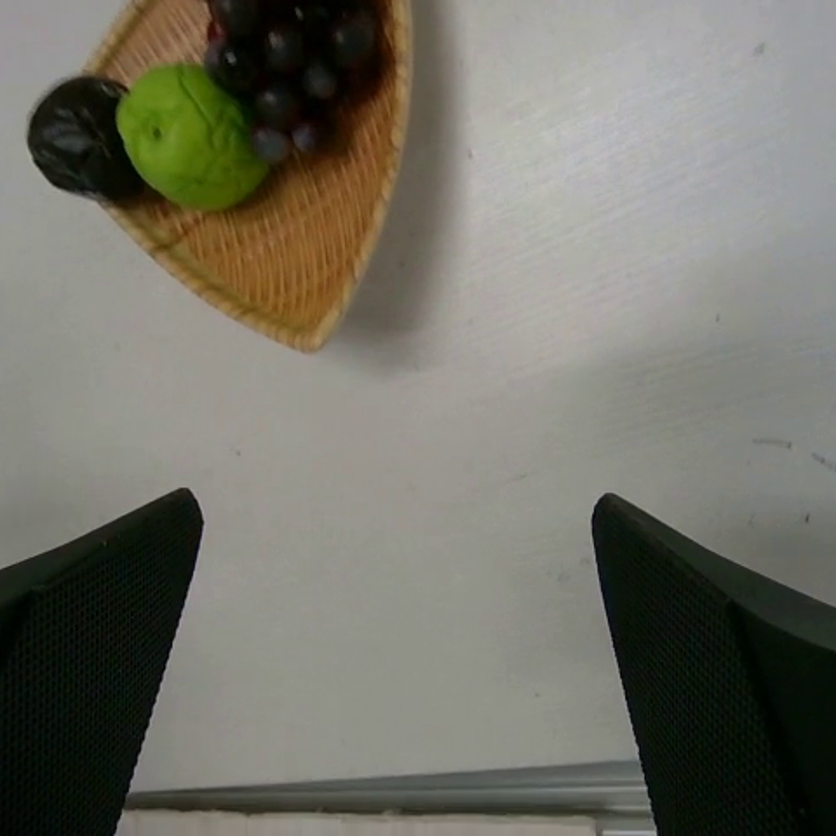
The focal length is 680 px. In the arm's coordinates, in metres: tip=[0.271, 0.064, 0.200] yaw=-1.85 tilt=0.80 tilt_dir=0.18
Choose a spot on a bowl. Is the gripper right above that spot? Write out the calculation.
Bowl: at (302, 244)
Where the gripper would land: (582, 396)
Offset right in the picture ≈ -0.138 m
Offset up in the picture ≈ 0.071 m
Picture right, in the arm's axes = (cos(yaw), sin(yaw)) = (cos(-1.85), sin(-1.85)) = (-0.276, -0.961)
Picture up, in the arm's axes = (-sin(yaw), cos(yaw)) = (0.961, -0.276)
Move = offset right × picture right + offset up × picture up = -0.138 × (-0.276, -0.961) + 0.071 × (0.961, -0.276) = (0.106, 0.113) m
Target = tip + move = (0.271, 0.064) + (0.106, 0.113) = (0.377, 0.177) m
Length of the move = √(0.106² + 0.113²) = 0.155 m
Lined up (within 0.02 m)? 0.155 ≥ 0.02, so no
